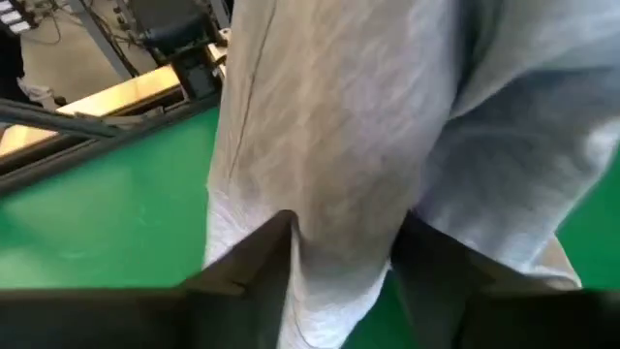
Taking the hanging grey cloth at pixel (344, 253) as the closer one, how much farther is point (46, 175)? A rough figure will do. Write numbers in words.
Thirty-four centimetres
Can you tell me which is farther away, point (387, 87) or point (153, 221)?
Point (153, 221)
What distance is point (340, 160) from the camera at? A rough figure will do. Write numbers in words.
Nine centimetres
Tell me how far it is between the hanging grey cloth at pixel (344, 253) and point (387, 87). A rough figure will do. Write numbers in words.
Six centimetres
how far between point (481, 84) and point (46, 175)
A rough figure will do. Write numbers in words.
Fifty-six centimetres
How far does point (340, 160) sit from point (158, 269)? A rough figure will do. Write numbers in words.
Thirty centimetres
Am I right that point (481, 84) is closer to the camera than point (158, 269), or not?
Yes
